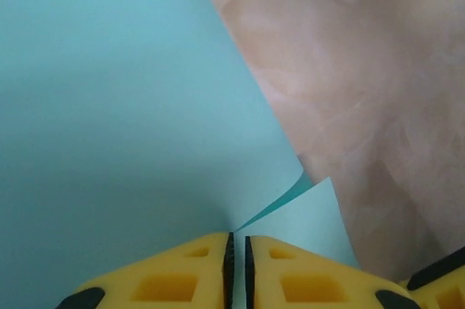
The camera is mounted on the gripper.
is the paper @ (116,135) more right than the gripper fingers
[1] Yes
[2] No
[2]
gripper cam: up or down to line up with the paper @ (116,135)?
[1] up
[2] down
[1]
Depth reading at the paper @ (116,135)?
[1] 2 cm
[2] 4 cm
[3] 9 cm
[4] 1 cm
[3]
